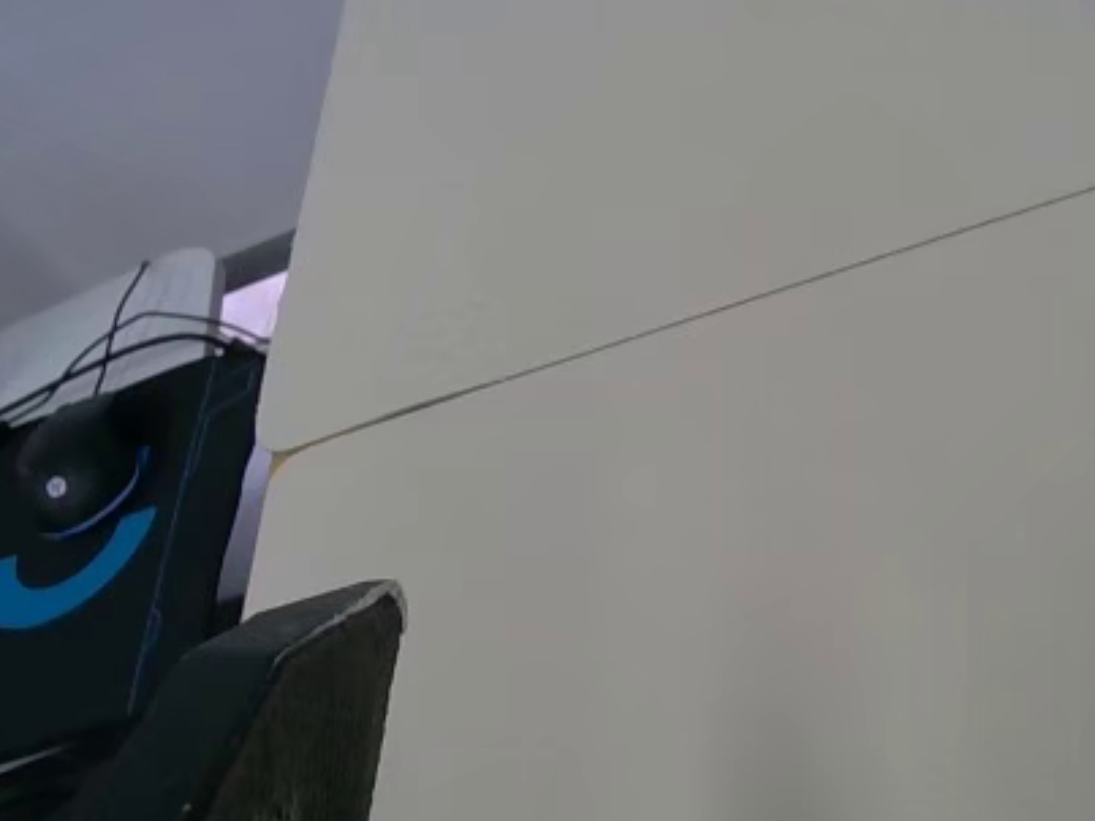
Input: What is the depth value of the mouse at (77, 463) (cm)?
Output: 55.7
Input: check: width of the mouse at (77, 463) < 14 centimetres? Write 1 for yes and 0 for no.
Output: 1
